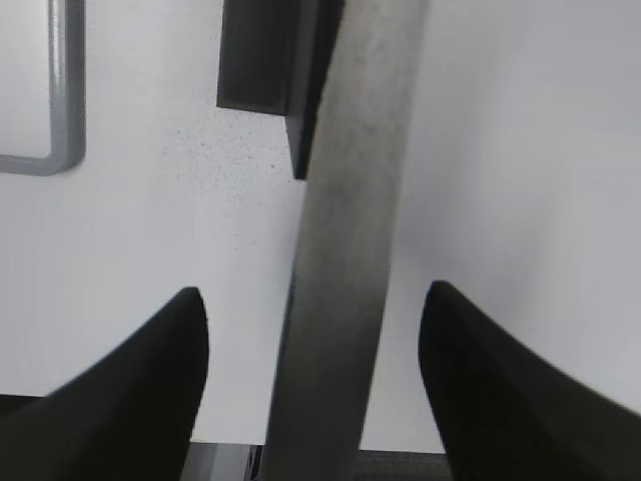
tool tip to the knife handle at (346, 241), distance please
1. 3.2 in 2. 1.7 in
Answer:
2. 1.7 in
